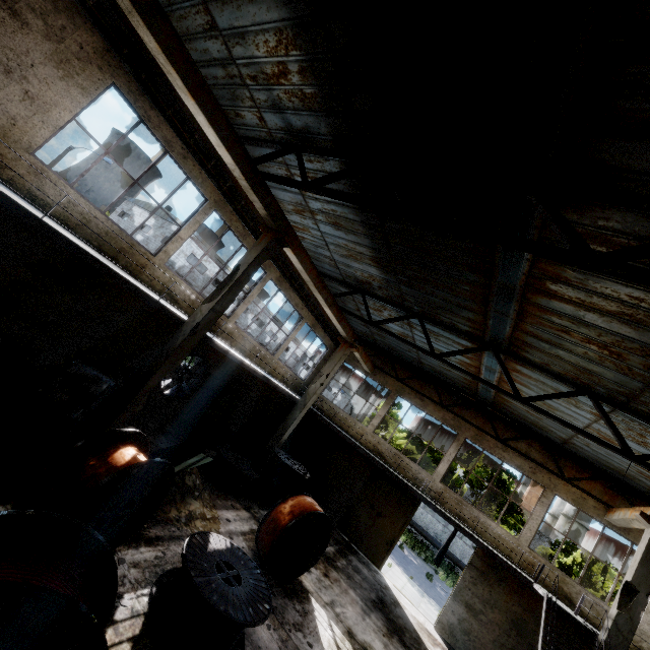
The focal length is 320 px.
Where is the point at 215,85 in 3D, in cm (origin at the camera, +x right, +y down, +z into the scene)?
(-297, -650, 884)

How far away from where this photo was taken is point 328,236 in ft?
39.9

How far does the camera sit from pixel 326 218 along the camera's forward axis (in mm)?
11188

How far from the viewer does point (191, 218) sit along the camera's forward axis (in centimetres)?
1088

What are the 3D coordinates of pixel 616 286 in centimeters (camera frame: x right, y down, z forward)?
(567, -74, 631)

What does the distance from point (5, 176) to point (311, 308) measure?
12.4 meters

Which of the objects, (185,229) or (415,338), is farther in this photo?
(415,338)

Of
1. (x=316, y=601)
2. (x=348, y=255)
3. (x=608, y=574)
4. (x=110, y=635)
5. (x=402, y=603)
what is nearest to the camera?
(x=110, y=635)

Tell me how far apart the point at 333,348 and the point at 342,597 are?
1306 centimetres

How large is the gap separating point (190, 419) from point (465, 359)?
40.8 ft

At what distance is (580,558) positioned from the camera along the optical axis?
20.9 m

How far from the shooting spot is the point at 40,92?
718 cm

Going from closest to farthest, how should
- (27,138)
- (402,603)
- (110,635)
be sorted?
(110,635) < (27,138) < (402,603)

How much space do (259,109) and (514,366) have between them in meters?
11.6

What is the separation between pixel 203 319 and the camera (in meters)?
9.16

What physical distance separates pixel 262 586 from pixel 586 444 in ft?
44.4

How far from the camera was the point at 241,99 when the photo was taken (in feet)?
28.4

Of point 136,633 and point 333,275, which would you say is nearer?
point 136,633

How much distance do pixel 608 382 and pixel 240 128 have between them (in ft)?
42.1

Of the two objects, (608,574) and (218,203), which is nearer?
(218,203)

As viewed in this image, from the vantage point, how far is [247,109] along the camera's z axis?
8.85m

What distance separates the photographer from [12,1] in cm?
641

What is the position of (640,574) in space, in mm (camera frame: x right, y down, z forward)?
(9135, 7222, 9414)
